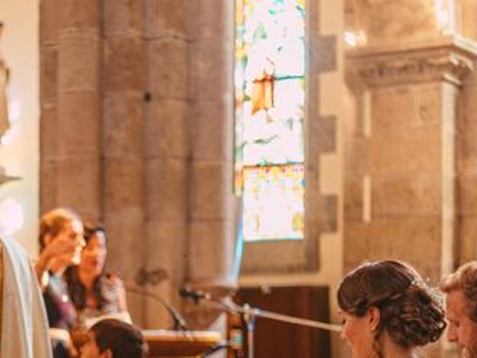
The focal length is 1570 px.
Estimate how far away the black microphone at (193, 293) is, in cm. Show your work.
Edges: (179, 289), (209, 299)
True size across the view ~ 19.2 cm
Apparent size = sqrt((209 - 179)**2 + (299 - 289)**2) = 32 px
Distance from the camera = focal length * true size / apparent size = 1570 * 19.2 / 32 = 942.0 cm
